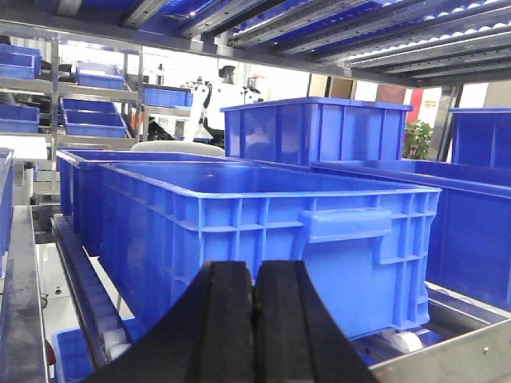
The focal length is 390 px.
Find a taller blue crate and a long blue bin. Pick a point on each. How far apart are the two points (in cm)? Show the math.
Taller blue crate: pixel (315, 132), depth ≈ 90.2 cm
Long blue bin: pixel (263, 240), depth ≈ 34.1 cm
Difference in the image plane ≈ 21.1 cm
Depth difference = 90.2 - 34.1 = 56.1 cm
Straight-line distance = √(difference in the image plane² + depth difference²) = √(21.1² + 56.1²) = 59.9 cm
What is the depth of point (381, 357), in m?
0.449
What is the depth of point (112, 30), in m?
0.954
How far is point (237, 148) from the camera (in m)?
1.224
